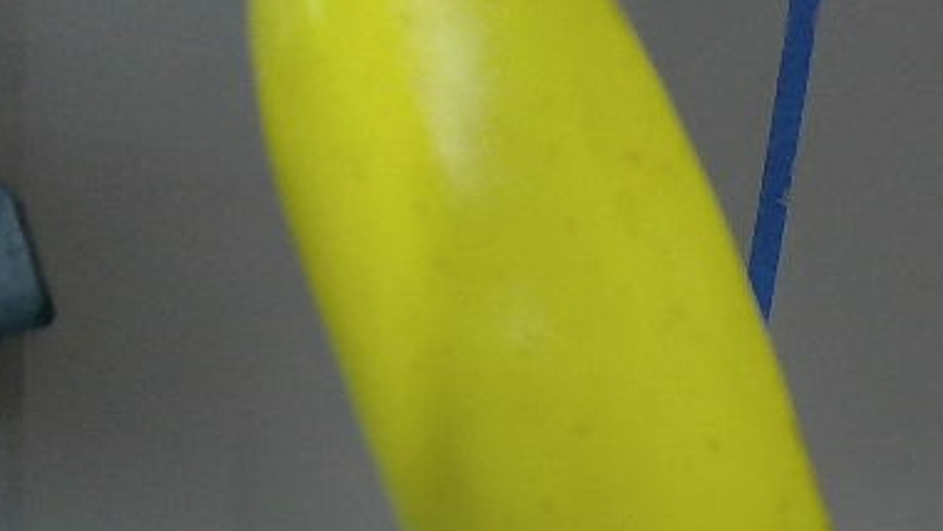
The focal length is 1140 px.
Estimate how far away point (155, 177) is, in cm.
49.0
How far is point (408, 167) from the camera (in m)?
0.096
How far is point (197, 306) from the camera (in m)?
0.491
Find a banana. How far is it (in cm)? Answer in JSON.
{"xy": [522, 259], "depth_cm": 9.4}
